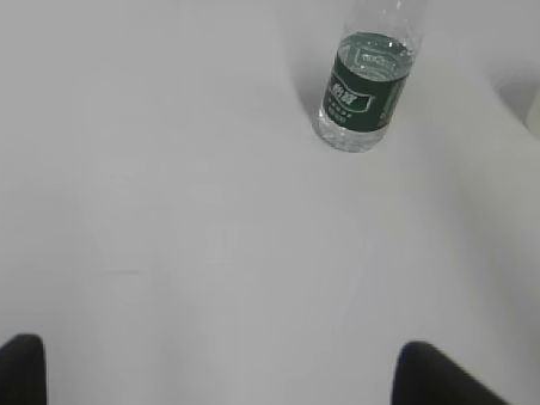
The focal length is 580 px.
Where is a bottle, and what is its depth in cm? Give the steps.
Location: (380, 43)
Edges: (345, 33), (414, 55)
Span in the image = √((414 - 345)² + (55 - 33)²) = 72 px
True span ≈ 5.3 cm
Depth = focal length × true span / span in the image = 580 × 5.3 / 72 = 42.7 cm
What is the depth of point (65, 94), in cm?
52.8
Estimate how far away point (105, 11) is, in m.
0.617
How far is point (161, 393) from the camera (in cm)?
35.8
